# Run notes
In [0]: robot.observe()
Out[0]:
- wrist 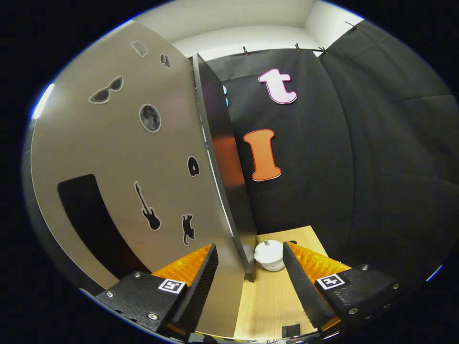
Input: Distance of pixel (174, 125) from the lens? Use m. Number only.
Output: 0.275
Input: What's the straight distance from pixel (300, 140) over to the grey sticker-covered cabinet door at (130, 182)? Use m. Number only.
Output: 0.881
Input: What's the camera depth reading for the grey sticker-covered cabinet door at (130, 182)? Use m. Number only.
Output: 0.153
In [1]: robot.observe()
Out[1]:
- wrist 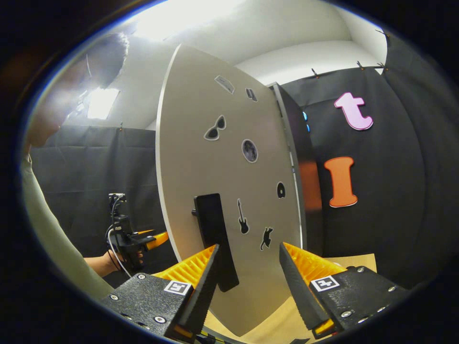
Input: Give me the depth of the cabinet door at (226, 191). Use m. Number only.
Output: 0.223
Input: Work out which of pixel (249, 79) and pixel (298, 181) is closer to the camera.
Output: pixel (249, 79)
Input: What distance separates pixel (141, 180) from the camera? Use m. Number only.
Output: 1.194
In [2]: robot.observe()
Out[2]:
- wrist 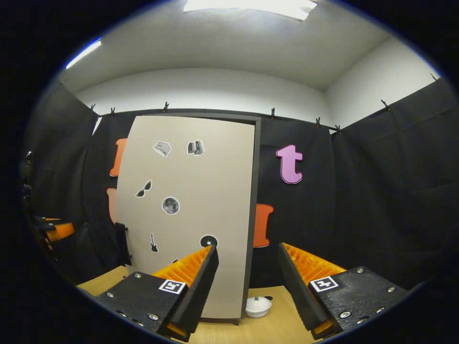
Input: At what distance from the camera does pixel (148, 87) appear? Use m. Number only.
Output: 1.181
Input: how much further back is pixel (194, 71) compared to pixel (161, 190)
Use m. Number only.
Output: 0.935
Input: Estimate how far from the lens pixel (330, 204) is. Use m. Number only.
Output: 0.884
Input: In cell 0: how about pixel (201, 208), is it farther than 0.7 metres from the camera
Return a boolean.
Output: False
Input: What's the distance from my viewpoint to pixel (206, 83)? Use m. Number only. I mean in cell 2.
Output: 1.268
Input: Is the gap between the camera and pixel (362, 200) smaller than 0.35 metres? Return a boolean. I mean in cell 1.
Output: False
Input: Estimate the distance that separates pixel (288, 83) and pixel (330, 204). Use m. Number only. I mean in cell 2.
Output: 1.521
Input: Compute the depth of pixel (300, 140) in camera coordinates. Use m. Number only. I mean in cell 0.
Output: 0.816
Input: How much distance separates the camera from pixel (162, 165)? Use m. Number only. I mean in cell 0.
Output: 0.223
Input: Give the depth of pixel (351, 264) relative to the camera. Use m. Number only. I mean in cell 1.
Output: 0.516
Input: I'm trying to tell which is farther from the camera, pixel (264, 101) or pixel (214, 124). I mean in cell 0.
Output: pixel (264, 101)
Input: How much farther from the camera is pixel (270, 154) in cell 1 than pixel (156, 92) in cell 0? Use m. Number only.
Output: 0.137
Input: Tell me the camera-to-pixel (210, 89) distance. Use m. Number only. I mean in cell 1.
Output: 0.238
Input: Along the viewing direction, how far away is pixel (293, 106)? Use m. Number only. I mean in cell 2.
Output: 1.333
